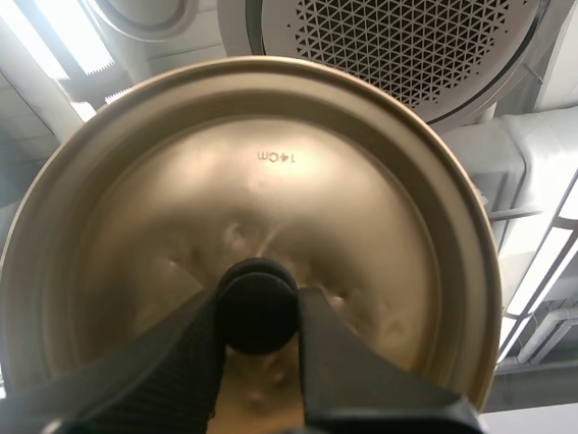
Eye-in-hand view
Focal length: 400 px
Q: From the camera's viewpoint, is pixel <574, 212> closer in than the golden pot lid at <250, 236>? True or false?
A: false
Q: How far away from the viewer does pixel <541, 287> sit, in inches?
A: Around 94.9 in.
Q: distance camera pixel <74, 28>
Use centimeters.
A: Looks like 102.3 cm.
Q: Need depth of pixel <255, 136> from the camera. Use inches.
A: Roughly 5.8 in.
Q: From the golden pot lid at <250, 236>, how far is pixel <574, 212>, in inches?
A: Looks like 80.8 in.
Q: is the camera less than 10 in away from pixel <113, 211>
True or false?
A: true
